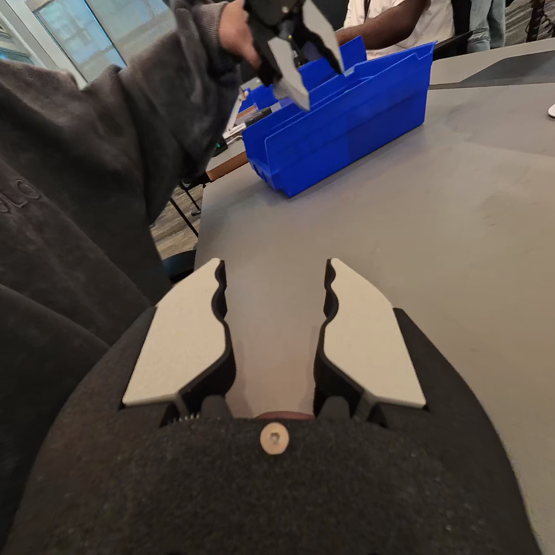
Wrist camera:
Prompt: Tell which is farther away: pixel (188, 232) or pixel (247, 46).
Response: Pixel (188, 232).

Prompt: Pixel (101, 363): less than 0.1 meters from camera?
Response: Yes.

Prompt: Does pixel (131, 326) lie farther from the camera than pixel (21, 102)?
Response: No.

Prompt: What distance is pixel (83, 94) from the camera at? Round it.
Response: Around 0.32 meters.

